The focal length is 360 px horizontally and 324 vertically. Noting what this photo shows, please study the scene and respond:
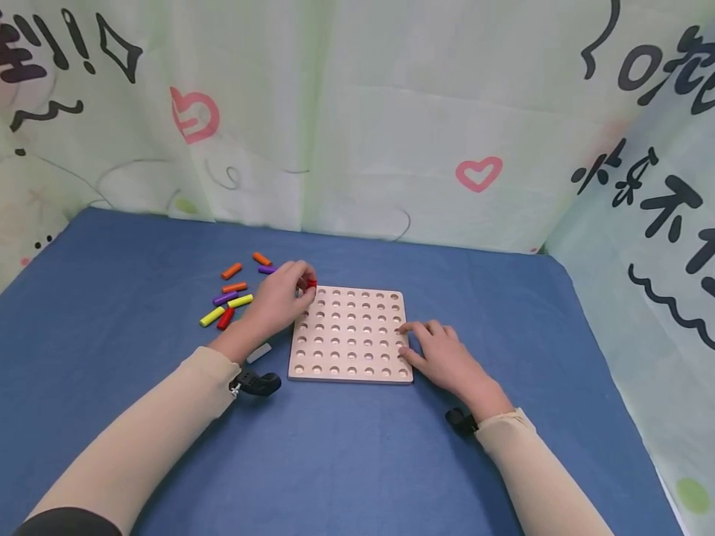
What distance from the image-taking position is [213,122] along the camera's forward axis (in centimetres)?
61.2

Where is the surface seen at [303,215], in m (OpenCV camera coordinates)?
(-0.109, -0.116, 0.726)

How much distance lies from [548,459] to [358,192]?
1.736 ft

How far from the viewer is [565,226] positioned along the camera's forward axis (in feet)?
2.629

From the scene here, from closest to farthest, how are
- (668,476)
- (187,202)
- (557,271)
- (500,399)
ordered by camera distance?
(500,399), (668,476), (187,202), (557,271)

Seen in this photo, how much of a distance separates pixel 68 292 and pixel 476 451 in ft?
2.227

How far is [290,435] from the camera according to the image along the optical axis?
0.489 m

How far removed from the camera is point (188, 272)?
64.2cm

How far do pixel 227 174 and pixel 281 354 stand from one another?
0.381 metres

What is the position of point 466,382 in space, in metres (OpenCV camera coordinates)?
(0.143, 0.168, 0.480)

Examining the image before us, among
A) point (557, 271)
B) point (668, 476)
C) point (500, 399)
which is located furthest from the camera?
point (557, 271)

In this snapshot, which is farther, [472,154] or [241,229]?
[241,229]

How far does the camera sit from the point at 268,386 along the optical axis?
465mm

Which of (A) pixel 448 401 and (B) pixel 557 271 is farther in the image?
(B) pixel 557 271

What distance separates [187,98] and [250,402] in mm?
529

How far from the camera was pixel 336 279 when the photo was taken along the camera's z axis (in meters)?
0.684

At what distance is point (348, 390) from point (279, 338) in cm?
14.1

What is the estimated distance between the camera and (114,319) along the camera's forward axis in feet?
1.851

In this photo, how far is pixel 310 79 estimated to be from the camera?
52.6cm

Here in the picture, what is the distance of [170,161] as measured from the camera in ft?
2.010

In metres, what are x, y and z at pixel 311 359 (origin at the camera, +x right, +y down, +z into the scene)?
(-0.070, 0.155, 0.555)

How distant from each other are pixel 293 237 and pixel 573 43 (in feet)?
1.891
